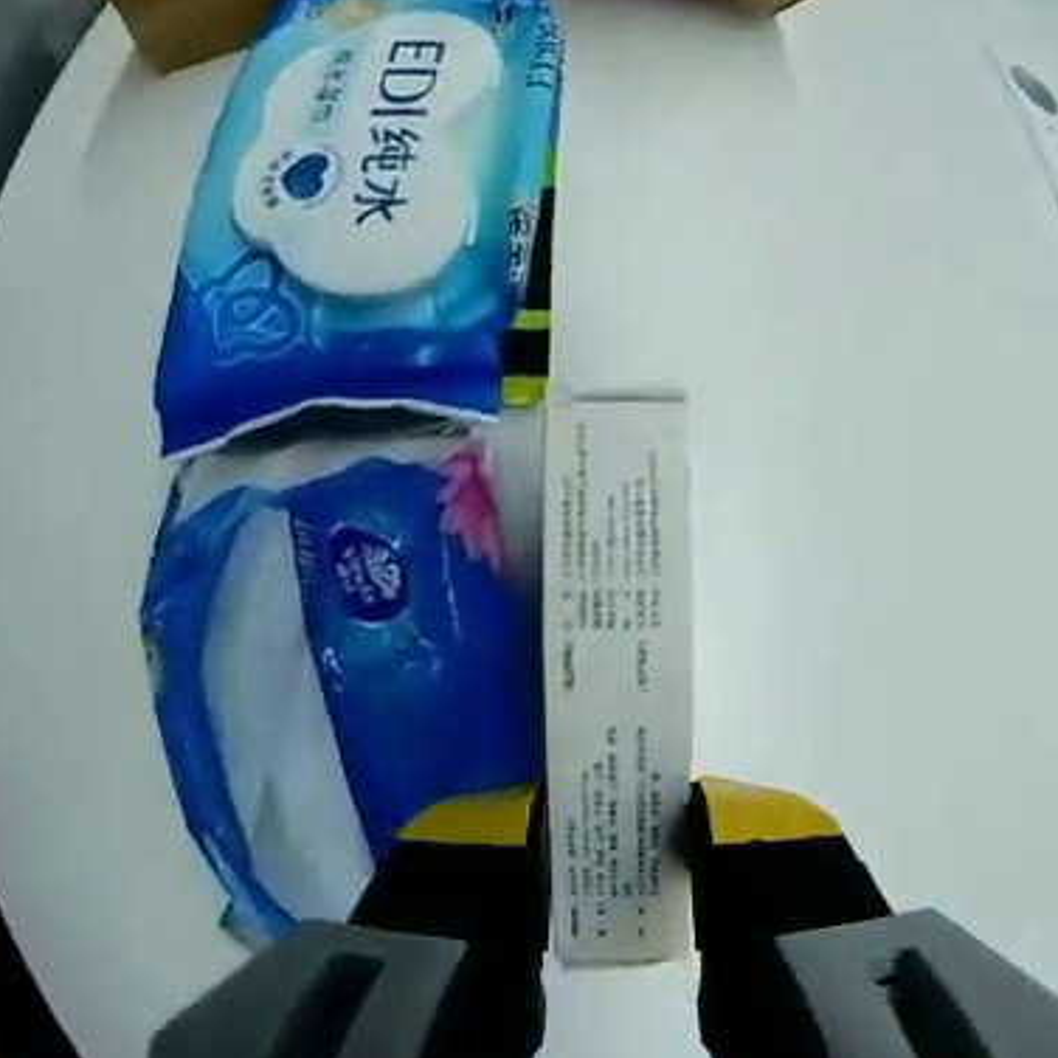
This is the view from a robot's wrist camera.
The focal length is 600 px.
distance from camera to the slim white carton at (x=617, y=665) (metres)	0.103
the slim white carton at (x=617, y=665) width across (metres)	0.027
